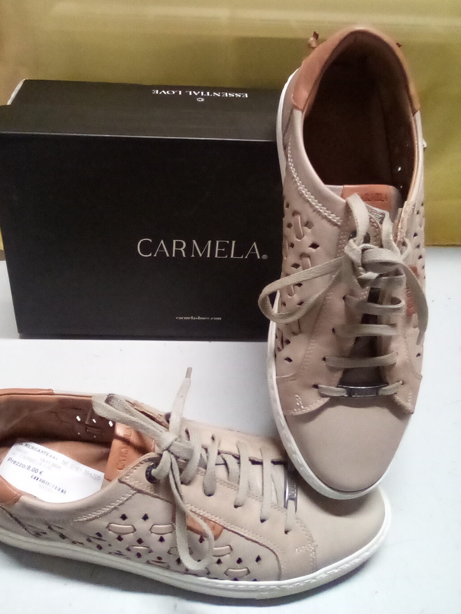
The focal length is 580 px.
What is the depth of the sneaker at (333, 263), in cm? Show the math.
Edge pixels: (339, 31), (348, 498)
Actual size across the view ~ 27.9 cm
Apparent size = sqrt((348 - 339)**2 + (498 - 31)**2) = 467 px
Depth = focal length * actual size / apparent size = 580 * 27.9 / 467 = 34.7 cm
